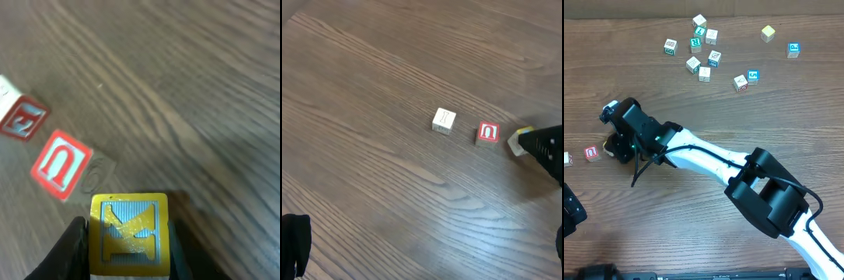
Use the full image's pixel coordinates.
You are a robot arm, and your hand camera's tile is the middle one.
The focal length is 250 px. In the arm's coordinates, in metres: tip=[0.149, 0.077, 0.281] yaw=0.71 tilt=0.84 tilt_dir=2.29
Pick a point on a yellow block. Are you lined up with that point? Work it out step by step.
Yellow block: at (515, 143)
Where the gripper would land if lowered straight down: (425, 238)
Gap right in the picture ≈ 0.139 m
Gap up in the picture ≈ 0.136 m
Picture right, in the arm's axes = (cos(yaw), sin(yaw)) = (cos(0.71), sin(0.71)) = (0.758, 0.652)
Picture up, in the arm's axes = (-sin(yaw), cos(yaw)) = (-0.652, 0.758)
Move = gap right × picture right + gap up × picture up = 0.139 × (0.758, 0.652) + 0.136 × (-0.652, 0.758) = (0.017, 0.194) m
Goal = tip + move = (0.149, 0.077) + (0.017, 0.194) = (0.166, 0.271) m
Length of the move = √(0.017² + 0.194²) = 0.195 m
Lined up (within 0.02 m)? 0.195 ≥ 0.02, so no
